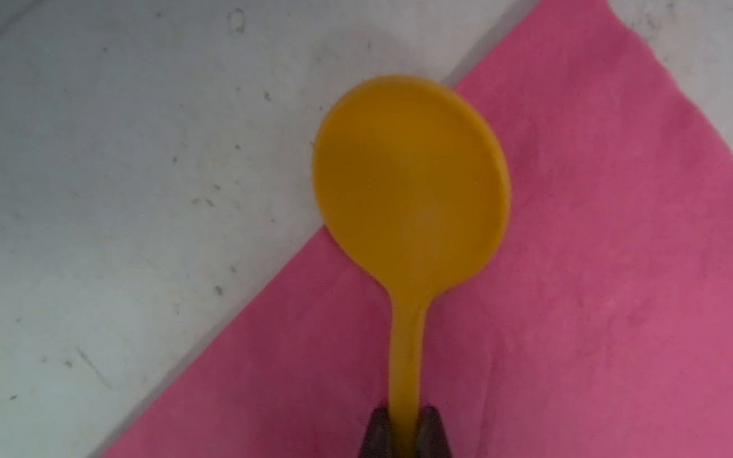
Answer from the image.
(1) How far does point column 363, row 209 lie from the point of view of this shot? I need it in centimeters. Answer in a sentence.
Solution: The distance from the camera to point column 363, row 209 is 8.1 centimetres.
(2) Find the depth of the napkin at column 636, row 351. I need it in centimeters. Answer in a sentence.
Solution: In camera coordinates, the napkin at column 636, row 351 has a depth of 8.9 centimetres.
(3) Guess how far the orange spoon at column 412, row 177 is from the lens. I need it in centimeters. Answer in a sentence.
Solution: Measured from the camera, the orange spoon at column 412, row 177 is 7.6 centimetres away.
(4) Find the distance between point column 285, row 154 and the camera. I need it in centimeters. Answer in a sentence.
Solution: From the look of it, point column 285, row 154 is 9.1 centimetres from the camera.
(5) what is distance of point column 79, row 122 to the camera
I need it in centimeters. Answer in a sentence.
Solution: From where the picture was taken, point column 79, row 122 is about 9.4 centimetres away.
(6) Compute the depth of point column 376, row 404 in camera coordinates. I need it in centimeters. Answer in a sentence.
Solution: Point column 376, row 404 is at a depth of 9.6 centimetres.
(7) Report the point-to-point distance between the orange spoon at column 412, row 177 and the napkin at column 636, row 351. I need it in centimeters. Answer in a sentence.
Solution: A straight line from the orange spoon at column 412, row 177 to the napkin at column 636, row 351 would be 7.1 centimetres long.
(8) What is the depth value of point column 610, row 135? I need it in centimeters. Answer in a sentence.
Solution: The distance between the camera and point column 610, row 135 comes out to 8.0 centimetres.
